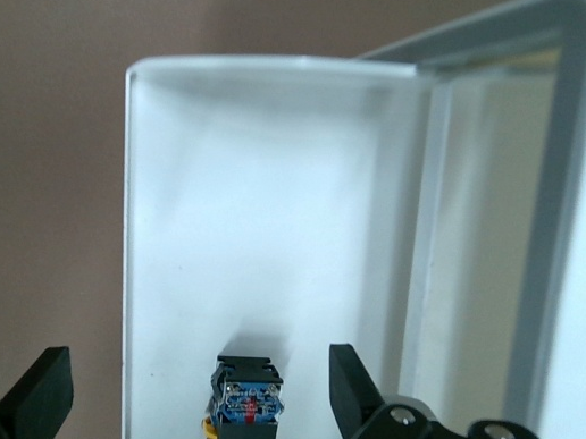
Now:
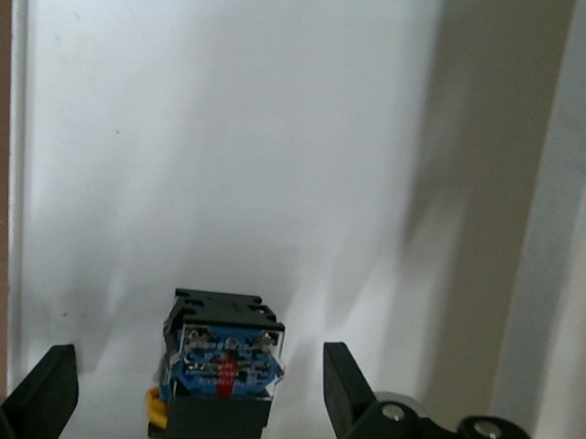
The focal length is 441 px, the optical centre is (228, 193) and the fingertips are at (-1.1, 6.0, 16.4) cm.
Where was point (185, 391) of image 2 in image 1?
[227, 420]
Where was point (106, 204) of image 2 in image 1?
[174, 309]
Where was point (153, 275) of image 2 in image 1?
[204, 350]
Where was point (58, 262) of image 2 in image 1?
[148, 344]
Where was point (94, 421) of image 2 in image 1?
[171, 438]
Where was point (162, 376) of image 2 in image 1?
[212, 410]
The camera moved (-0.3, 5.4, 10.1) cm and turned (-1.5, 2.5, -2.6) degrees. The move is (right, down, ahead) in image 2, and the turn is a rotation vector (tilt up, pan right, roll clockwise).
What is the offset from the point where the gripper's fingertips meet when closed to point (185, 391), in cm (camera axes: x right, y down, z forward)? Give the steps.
In image 1: (227, 420)
Lens distortion: small, but there's too little parallax to triangulate reliably
Depth ≈ 13.4 cm
Right of the camera = (x - centre x) · depth / focal length = (185 - 228) · 13.4 / 441 = -1.3 cm
Down from the camera = (y - centre y) · depth / focal length = (391 - 193) · 13.4 / 441 = 6.0 cm
From the fingertips = (right, down, depth) - fingertips = (-1.3, 6.0, 13.4) - (-1.1, 6.0, 16.4) = (-0.2, 0.0, -3.0) cm
If I closed now, would that point be between the fingertips? maybe
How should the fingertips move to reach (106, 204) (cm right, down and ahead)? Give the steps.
In image 1: (174, 309)
Lens distortion: small
Corrected for the turn = (174, 309) rotated by (1.5, -2.5, 2.6) degrees = (150, 294)
Parallax in y = 294 - 204 = 90 px
Pixels from centre = 294 - 193 = 101 px
Depth = (focal length · move down - pixels from centre · move ahead) / parallax = (441 · 5.4 - 101 · 10.1) / 90 = (2381.4 - 1020.1) / 90 = 1361.3 / 90 = 15.1 cm
Right of the camera = (x - centre x) · depth / focal length = (106 - 228) · 15.1 / 441 = -4.2 cm
Down from the camera = (y - centre y) · depth / focal length = (204 - 193) · 15.1 / 441 = 0.4 cm
From the fingertips = (right, down, depth) - fingertips = (-4.2, 0.4, 15.1) - (-1.1, 6.0, 16.4) = (-3.1, -5.6, -1.3) cm
If I closed now, would that point be between the fingertips? no
